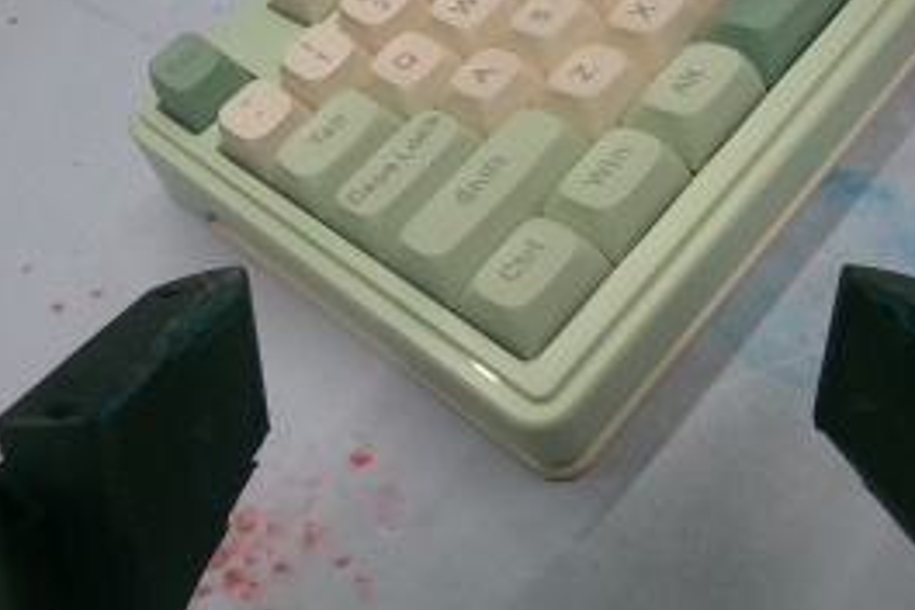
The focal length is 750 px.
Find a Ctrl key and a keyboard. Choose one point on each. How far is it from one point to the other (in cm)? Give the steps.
Ctrl key: at (542, 275), depth ≈ 12.5 cm
Keyboard: at (511, 136), depth ≈ 14.2 cm
Difference in the image plane ≈ 2.9 cm
Depth difference = 14.2 − 12.5 = 1.7 cm
Distance = √(difference in the image plane² + depth difference²) = √(2.9² + 1.7²) = 3.4 cm
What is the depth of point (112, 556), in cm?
7.1
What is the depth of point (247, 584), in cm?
14.6
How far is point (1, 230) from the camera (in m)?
0.228
